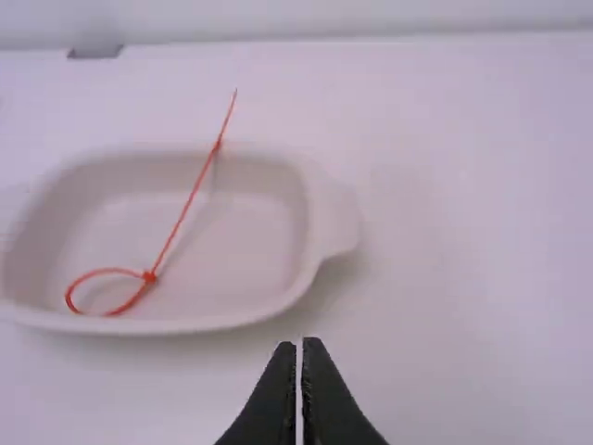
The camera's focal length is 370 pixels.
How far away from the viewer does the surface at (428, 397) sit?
19 centimetres

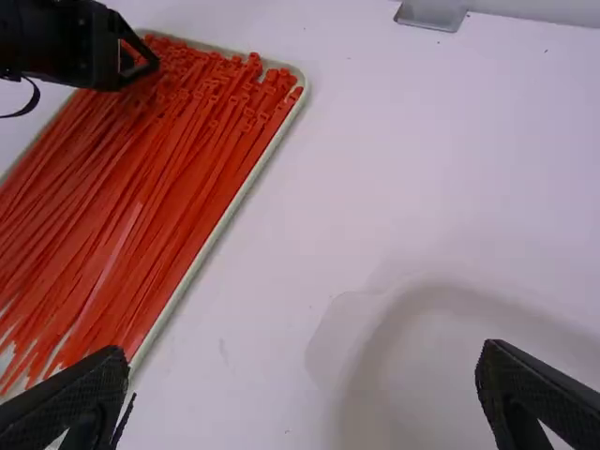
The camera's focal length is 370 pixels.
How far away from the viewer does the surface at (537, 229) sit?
26 centimetres

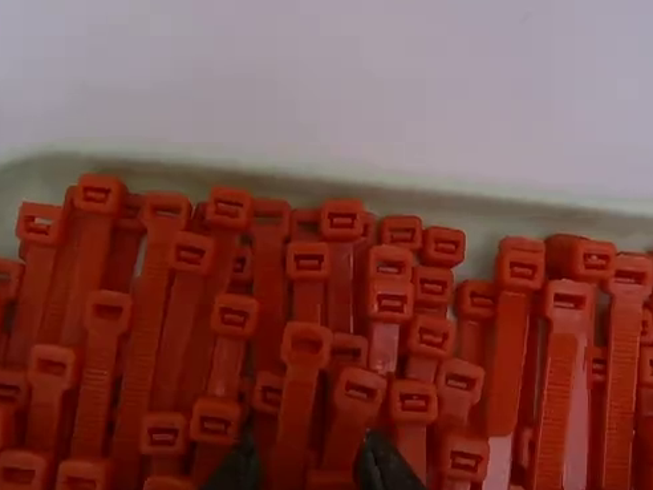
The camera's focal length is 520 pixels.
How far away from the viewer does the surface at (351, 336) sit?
11 centimetres

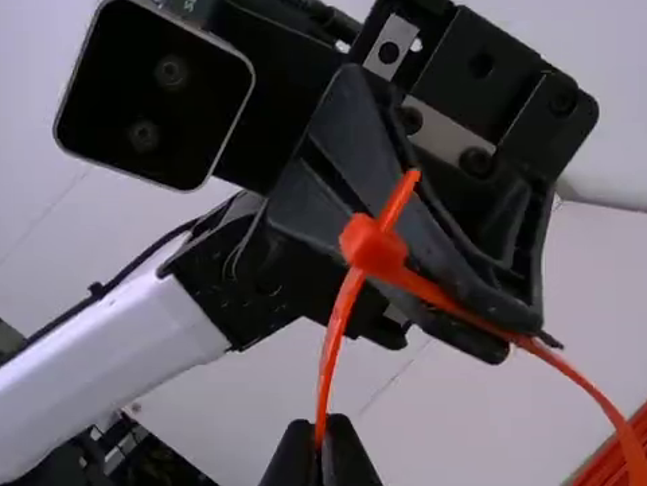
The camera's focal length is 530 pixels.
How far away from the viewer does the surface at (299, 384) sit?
90 centimetres

